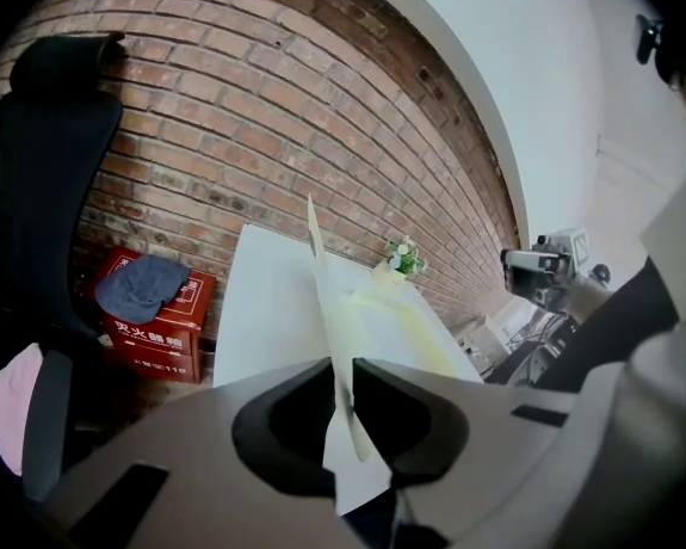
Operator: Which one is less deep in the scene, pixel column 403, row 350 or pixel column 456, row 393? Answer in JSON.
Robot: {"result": "pixel column 456, row 393"}
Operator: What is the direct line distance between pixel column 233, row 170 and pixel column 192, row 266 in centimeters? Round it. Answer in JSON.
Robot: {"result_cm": 34}
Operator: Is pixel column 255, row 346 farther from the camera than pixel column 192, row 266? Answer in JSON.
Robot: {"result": false}
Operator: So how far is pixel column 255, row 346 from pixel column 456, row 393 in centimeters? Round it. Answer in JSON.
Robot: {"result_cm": 26}
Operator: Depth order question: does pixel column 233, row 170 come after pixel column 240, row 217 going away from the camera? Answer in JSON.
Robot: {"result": false}
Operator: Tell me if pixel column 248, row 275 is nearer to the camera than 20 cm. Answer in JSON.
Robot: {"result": false}
